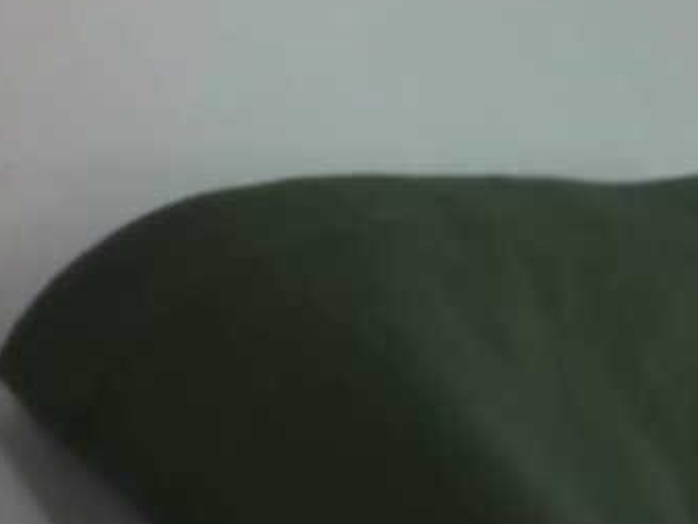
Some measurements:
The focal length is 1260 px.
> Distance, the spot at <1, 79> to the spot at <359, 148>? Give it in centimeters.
Approximately 9.7 centimeters.
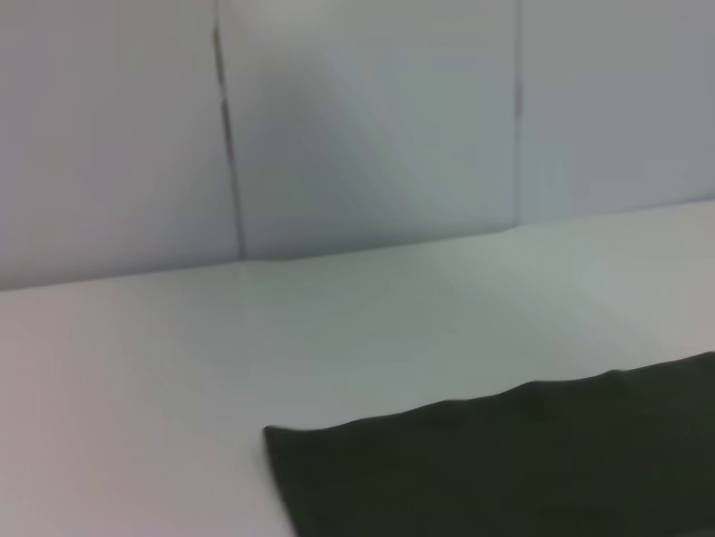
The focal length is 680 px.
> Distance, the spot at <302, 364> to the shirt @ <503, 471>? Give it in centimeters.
Approximately 20.9 centimeters.
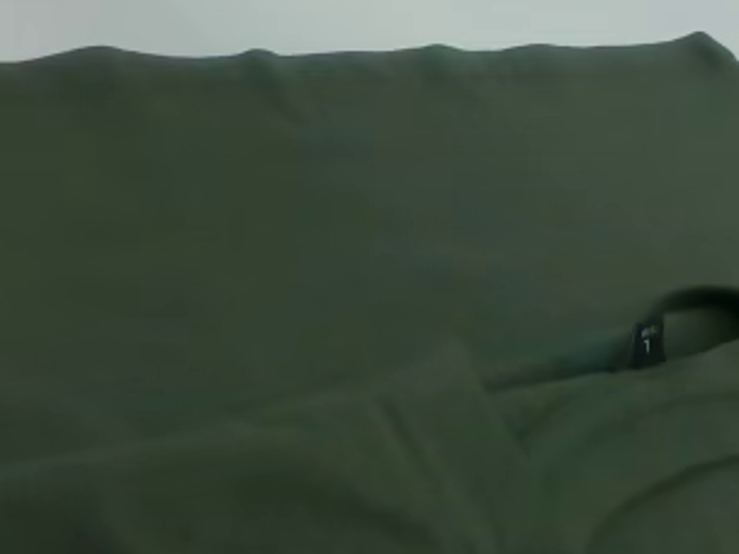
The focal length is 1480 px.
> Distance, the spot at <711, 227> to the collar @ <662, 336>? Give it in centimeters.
Approximately 9.9 centimeters.
